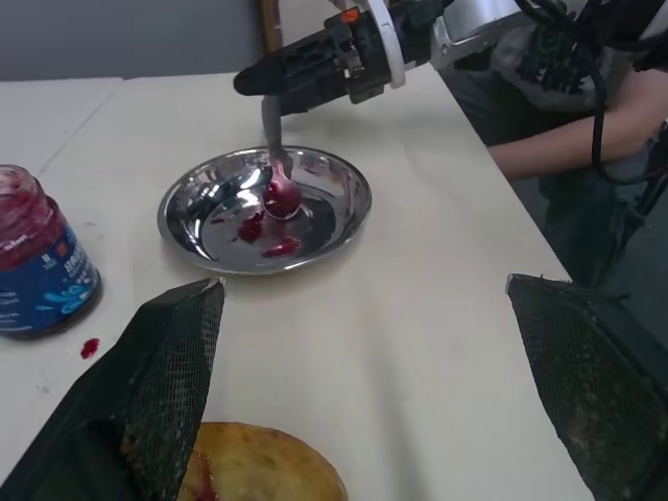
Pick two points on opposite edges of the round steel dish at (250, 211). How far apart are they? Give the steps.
Real span ≈ 14.0 cm
Opposite edges: (157, 218), (371, 204)
Span in pixels = √((371 − 157)² + (218 − 204)²) = 214 px
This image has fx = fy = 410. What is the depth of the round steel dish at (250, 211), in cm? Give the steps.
Depth = focal length × real span ÷ span in pixels = 410 × 14.0 ÷ 214 = 26.8 cm
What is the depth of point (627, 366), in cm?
6.1
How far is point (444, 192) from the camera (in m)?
0.32
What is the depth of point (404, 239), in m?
0.28
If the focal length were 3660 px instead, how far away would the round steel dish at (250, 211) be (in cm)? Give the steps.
Depth = focal length × real span ÷ span in pixels = 3660 × 14.0 ÷ 214 = 239.4 cm
